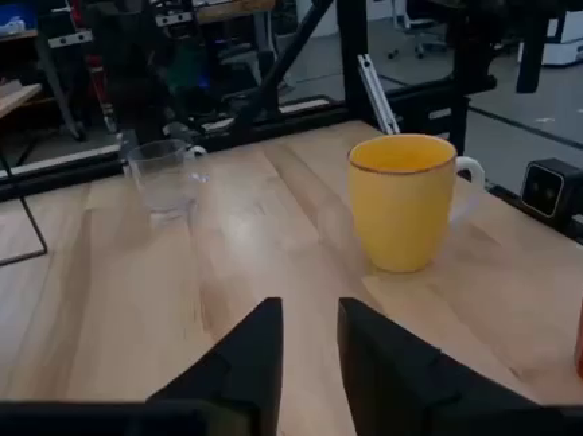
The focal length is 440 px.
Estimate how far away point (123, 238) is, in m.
0.53
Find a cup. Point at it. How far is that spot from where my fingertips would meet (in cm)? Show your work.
Where the fingertips would meet: pixel (318, 323), depth ≈ 11.0 cm
Cup: pixel (414, 224), depth ≈ 35.6 cm
Ahead = object depth − fingertip depth = 35.6 − 11.0 = 24.6 cm
Right of the fingertips ≈ 10.1 cm
Down from the fingertips ≈ -3.8 cm
Straight-line distance = √(ahead² + right² + down²) = √(24.6² + 10.1² + (-3.8)²) = 26.9 cm
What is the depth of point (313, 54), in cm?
397.7
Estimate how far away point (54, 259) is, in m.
0.51
